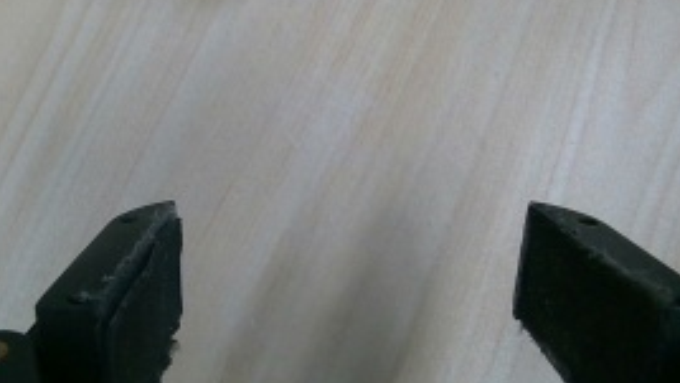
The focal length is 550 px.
what is distance between the point at (323,338) and the point at (320,49)
A. 5.9 inches
B. 11.1 inches
C. 3.1 inches
=> C
Depth reading at the point at (320,49)?
A. 10.2 inches
B. 6.1 inches
=> B
For the log: distance between the point at (465,351) and the point at (19,57)?
A. 3.0 inches
B. 5.7 inches
=> B
Does the point at (323,338) lie beyond 9 inches of the camera?
A. No
B. Yes
=> A
what's the real distance the point at (219,1) to the point at (285,358)
A. 4.0 inches
B. 6.5 inches
=> A
What's the depth to the point at (465,351)?
A. 1.6 inches
B. 3.7 inches
C. 2.4 inches
D. 5.7 inches
=> D
distance camera the point at (19,57)
A. 5.8 inches
B. 11.0 inches
=> A
